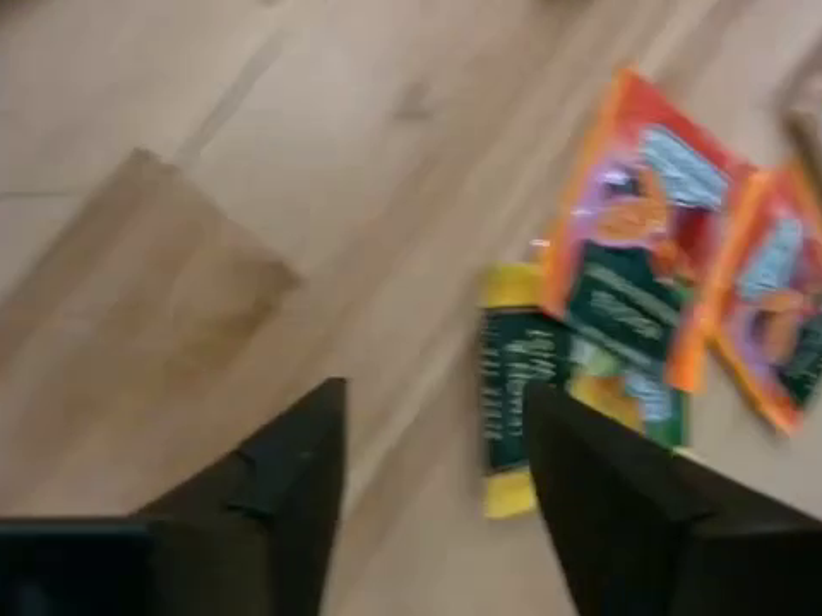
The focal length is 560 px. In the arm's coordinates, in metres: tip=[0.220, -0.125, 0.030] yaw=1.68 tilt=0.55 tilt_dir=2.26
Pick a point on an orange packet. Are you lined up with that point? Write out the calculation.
Orange packet: at (653, 190)
Spot straight below the gripper: (378, 383)
Offset right in the picture ≈ 0.085 m
Offset up in the picture ≈ 0.052 m
Picture right, in the arm's axes = (cos(yaw), sin(yaw)) = (cos(1.68), sin(1.68)) = (-0.109, 0.994)
Picture up, in the arm's axes = (-sin(yaw), cos(yaw)) = (-0.994, -0.109)
Move = offset right × picture right + offset up × picture up = 0.085 × (-0.109, 0.994) + 0.052 × (-0.994, -0.109) = (-0.061, 0.079) m
Goal = tip + move = (0.220, -0.125) + (-0.061, 0.079) = (0.159, -0.046) m
Length of the move = √((-0.061)² + 0.079²) = 0.100 m
Lined up (within 0.02 m)? 0.100 ≥ 0.02, so no
